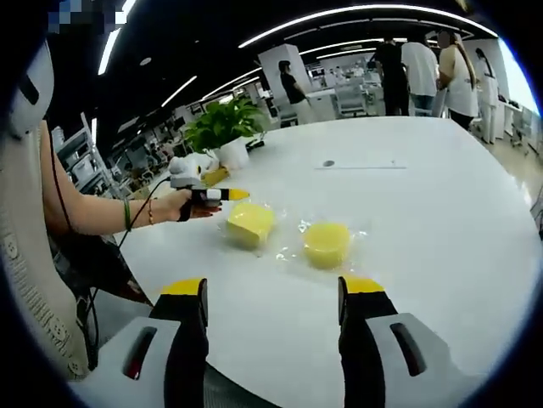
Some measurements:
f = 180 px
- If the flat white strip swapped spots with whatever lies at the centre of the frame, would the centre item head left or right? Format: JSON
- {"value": "right"}
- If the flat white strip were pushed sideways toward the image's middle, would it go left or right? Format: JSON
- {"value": "left"}
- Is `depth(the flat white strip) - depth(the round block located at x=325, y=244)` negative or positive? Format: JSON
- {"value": "positive"}
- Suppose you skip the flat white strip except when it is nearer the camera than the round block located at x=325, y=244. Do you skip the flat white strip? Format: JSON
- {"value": "yes"}
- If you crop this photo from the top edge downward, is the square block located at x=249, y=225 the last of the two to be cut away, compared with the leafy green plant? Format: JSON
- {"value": "yes"}
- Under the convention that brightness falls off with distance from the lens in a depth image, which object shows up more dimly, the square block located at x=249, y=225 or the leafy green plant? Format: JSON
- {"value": "the leafy green plant"}
